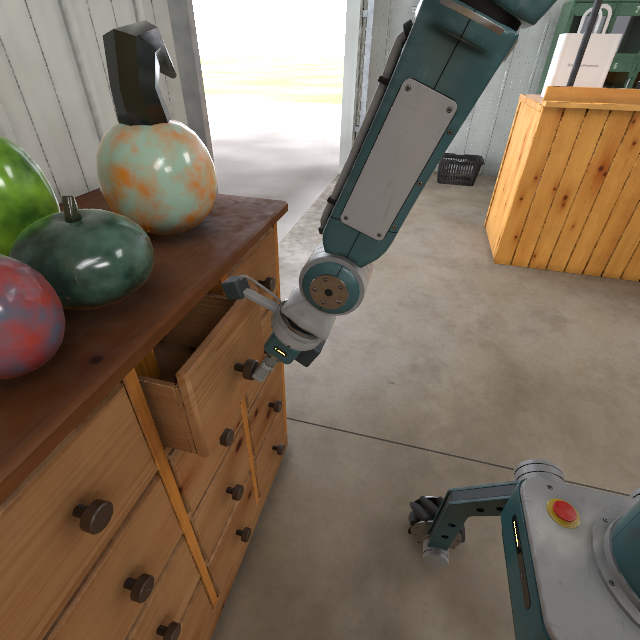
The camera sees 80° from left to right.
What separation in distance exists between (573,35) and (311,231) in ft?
5.838

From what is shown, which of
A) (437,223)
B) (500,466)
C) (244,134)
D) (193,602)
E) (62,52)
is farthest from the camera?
(244,134)

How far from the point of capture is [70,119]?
78.7 cm

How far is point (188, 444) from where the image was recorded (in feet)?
1.664

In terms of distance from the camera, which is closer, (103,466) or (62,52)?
(103,466)

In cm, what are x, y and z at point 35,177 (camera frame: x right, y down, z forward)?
(-35.7, -17.9, 47.3)

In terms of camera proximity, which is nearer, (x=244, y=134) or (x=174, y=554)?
(x=174, y=554)

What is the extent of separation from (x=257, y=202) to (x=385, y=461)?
0.876 meters

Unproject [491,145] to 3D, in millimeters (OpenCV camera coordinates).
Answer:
(1770, -1800, 3888)

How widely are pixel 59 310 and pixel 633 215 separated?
2.586m

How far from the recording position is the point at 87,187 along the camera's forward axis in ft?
2.809

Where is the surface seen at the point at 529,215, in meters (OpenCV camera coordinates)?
(1.188, -0.592, 2.136)

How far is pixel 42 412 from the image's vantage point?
322 millimetres

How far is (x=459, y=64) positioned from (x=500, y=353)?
62.02 inches

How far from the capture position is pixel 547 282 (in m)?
2.161

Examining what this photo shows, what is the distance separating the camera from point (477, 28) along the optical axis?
9.43 inches

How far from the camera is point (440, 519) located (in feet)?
2.740

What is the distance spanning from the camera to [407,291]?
2050 mm

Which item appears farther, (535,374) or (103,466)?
(535,374)

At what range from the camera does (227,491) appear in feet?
2.488

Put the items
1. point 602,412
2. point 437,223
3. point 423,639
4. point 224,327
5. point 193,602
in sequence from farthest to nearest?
point 437,223 → point 602,412 → point 423,639 → point 193,602 → point 224,327

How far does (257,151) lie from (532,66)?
306.8 centimetres

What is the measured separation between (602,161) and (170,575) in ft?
8.008
